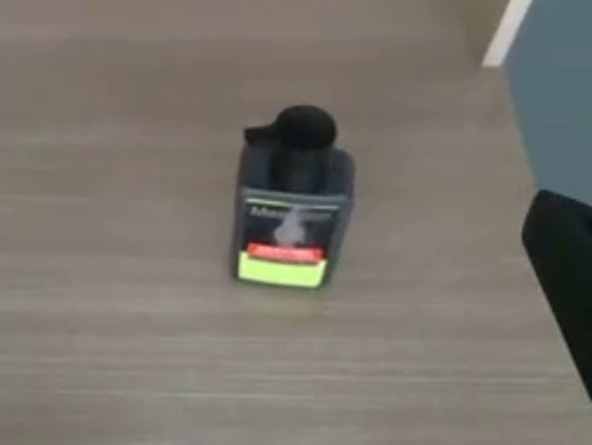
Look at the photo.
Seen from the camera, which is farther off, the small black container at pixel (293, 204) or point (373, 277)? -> point (373, 277)
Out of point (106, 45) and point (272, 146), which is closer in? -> point (272, 146)
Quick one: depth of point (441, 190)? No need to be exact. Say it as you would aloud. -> fifty-four centimetres
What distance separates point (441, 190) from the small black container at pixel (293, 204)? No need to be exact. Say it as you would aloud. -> seventeen centimetres
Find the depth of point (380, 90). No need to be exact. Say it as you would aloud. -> fifty-nine centimetres
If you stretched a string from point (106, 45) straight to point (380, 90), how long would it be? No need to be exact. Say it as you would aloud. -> twenty-one centimetres
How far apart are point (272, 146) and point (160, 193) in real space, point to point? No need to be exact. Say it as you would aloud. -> sixteen centimetres
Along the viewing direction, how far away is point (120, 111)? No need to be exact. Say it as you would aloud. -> fifty-six centimetres
